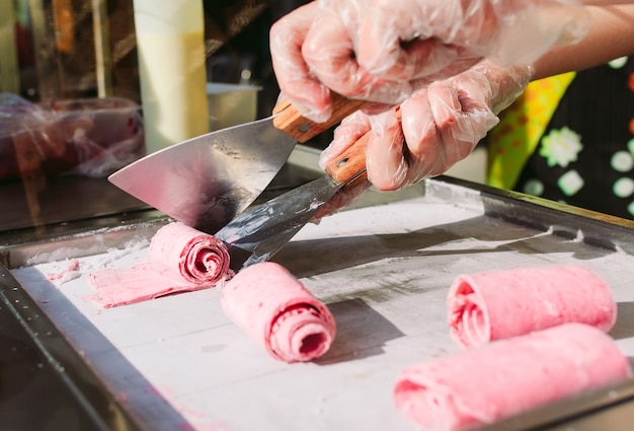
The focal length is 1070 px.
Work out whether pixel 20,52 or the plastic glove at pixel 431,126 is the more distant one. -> That's pixel 20,52.
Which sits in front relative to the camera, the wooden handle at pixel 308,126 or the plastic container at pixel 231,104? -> The wooden handle is closer to the camera.
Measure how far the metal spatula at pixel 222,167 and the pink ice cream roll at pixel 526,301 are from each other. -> I'd say 0.187 m.
